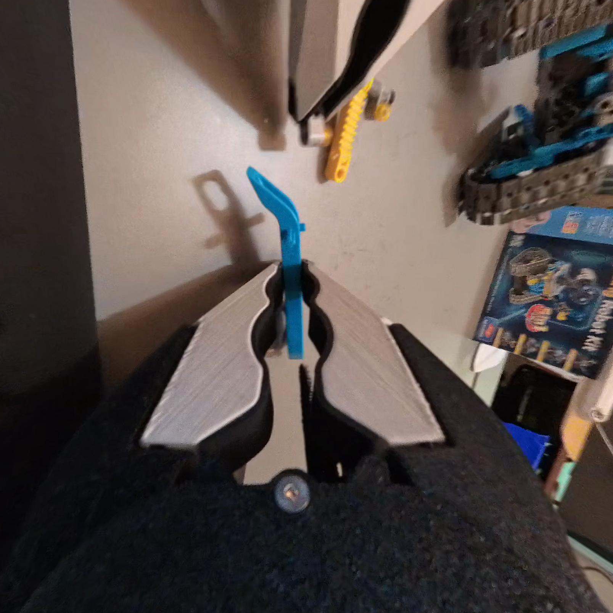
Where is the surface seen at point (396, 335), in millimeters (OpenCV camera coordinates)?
(26, 8, 92)

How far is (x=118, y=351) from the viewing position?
11.3 cm

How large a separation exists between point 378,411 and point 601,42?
0.860 feet

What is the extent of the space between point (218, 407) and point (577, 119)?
0.942 ft

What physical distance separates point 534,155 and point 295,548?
0.295 m

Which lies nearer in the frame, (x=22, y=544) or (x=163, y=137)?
(x=22, y=544)

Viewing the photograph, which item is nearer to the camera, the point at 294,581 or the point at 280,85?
the point at 294,581

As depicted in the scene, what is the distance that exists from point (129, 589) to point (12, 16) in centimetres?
10.8

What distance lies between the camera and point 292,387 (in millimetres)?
192

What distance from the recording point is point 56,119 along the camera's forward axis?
0.237ft

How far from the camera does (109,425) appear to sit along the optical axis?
0.066m

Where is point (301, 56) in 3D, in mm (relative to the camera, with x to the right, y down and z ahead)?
(-2, -79, 95)

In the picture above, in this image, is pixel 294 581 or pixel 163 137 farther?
pixel 163 137

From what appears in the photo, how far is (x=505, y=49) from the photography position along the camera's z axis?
180mm

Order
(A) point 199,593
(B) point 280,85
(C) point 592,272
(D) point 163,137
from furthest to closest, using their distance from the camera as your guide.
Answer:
(C) point 592,272, (B) point 280,85, (D) point 163,137, (A) point 199,593

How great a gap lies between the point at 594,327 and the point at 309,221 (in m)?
0.383

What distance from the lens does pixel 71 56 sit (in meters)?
0.074

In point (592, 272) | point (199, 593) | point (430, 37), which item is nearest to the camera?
point (199, 593)

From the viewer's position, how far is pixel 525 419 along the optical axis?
6.688 ft

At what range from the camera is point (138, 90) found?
0.306 feet

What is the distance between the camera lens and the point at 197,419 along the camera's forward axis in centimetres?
6.8

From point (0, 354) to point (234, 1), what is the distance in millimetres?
134

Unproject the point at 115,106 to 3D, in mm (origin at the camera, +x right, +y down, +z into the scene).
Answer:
(-59, -62, 91)
